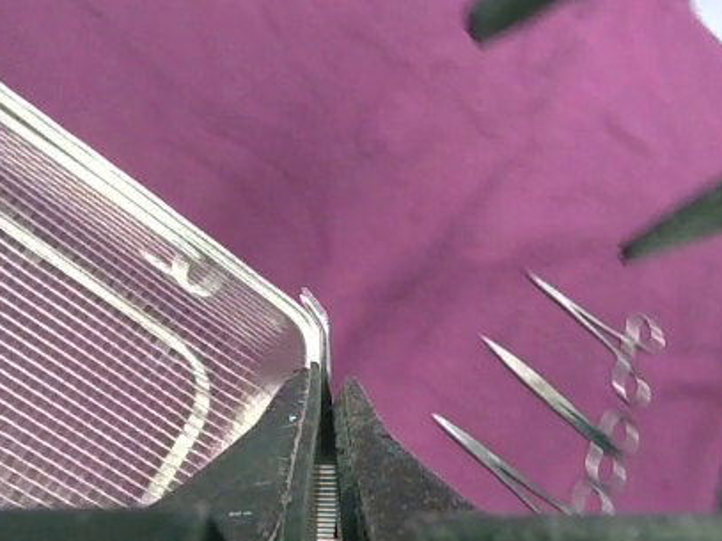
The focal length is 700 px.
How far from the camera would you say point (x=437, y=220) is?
414 mm from the camera.
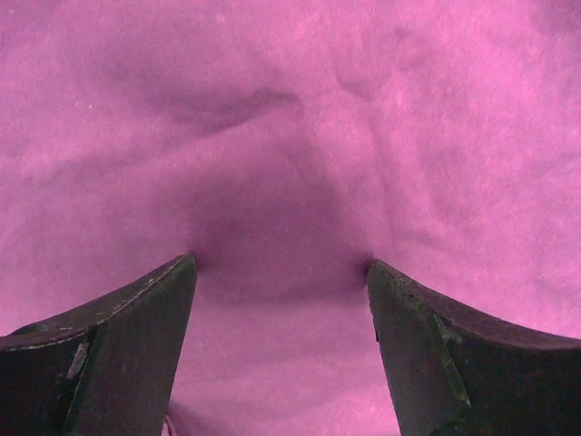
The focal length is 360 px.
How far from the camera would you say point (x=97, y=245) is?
146 mm from the camera.
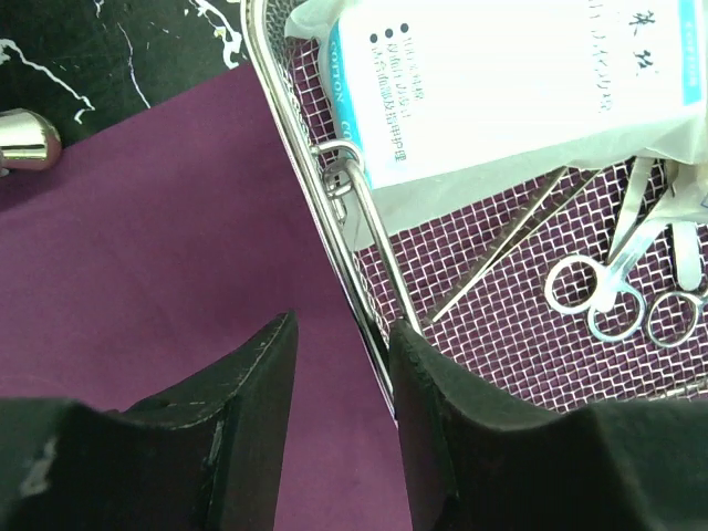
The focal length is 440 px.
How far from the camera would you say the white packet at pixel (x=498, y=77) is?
149 mm from the camera.
